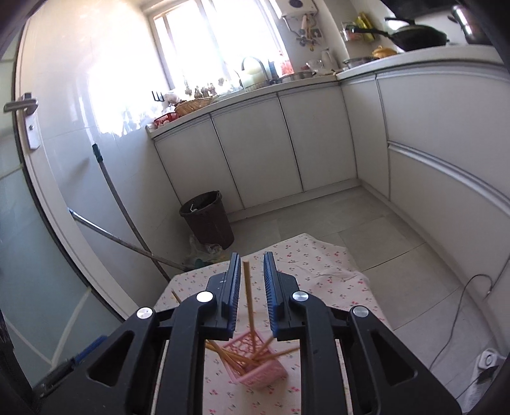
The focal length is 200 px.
To pick up the dark wastebasket, how wide is it across?
1: 42.8 cm 2: 21.3 cm 3: 60.8 cm 4: 30.2 cm
-> 2
Please compute the straight-line distance between the dark wastebasket located at (207, 222) and the basket located at (185, 107).
1: 39.3 cm 2: 75.1 cm 3: 143.7 cm 4: 274.9 cm
-> 2
Could you estimate how far the basket located at (185, 107) is from the camera?
1: 194.4 cm 2: 108.2 cm 3: 349.2 cm
-> 2
